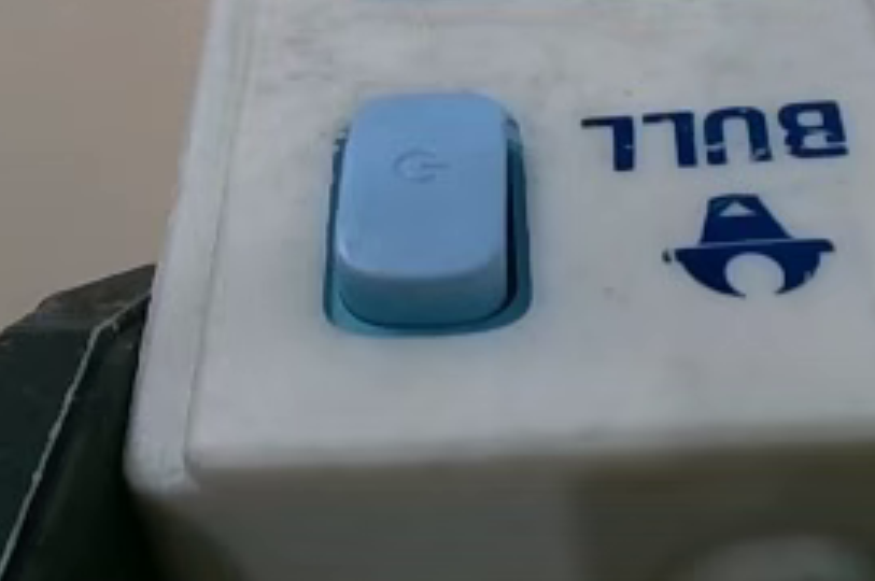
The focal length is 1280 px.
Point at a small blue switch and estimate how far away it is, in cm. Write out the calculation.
Position in the image: (424, 208)
Opposite edges: (334, 209), (511, 209)
Apparent span = 511 - 334 = 177 px
Real span ≈ 1.1 cm
Depth = focal length · real span / apparent span = 1280 · 1.1 / 177 = 8.0 cm
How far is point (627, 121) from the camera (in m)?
0.089
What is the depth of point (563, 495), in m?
0.072
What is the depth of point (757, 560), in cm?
7.6
